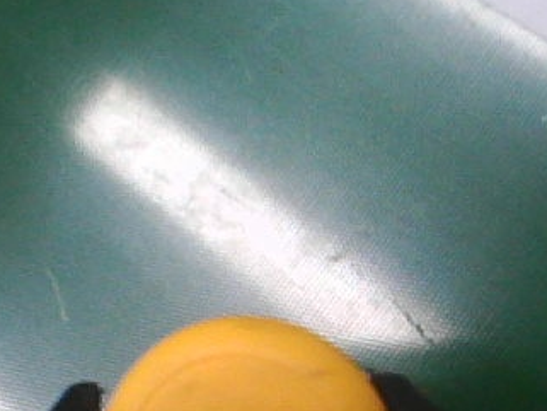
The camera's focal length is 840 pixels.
Query: Along the viewing direction, how far away is the surface at 108,386? Measure in cm. Number only.
Result: 19.5
Query: Camera-to-surface at 471,249 range? Measure in cm. Number only.
Result: 18.7
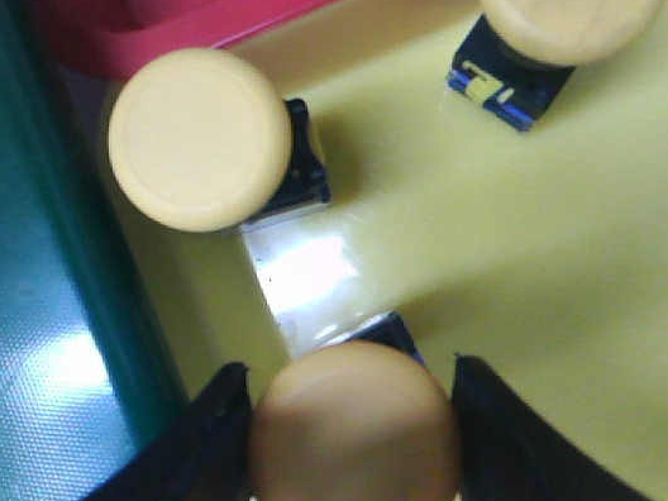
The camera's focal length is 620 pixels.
Query: Along the viewing direction, how far away is the surface at 504,24? Measure in cm. Number only.
Result: 12.6
Query: Camera-to-surface at 180,272 range? Measure in cm. Number only.
Result: 19.6
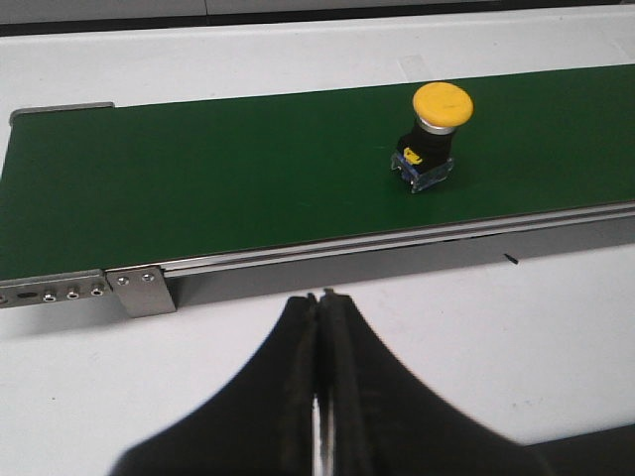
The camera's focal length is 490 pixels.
Query: Along the viewing direction, how far away is the surface at 590,319? Measure in cm. Number only.
Result: 38.6
Query: Camera-to-surface at 58,370 range? Measure in cm. Number only.
Result: 34.1
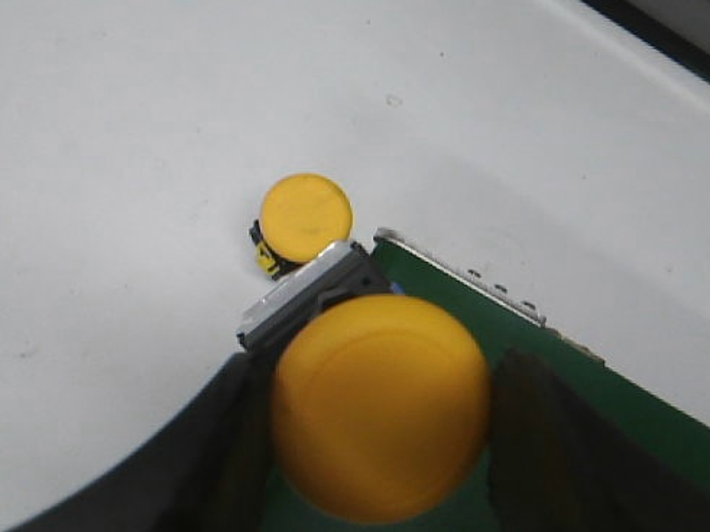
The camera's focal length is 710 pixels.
Query: Along the viewing direction, how far away is the surface at 19,74? Measure in cm. Number only.
Result: 35.5
Query: Camera-to-surface at 237,417 range? Measure in cm. Number only.
Result: 10.3
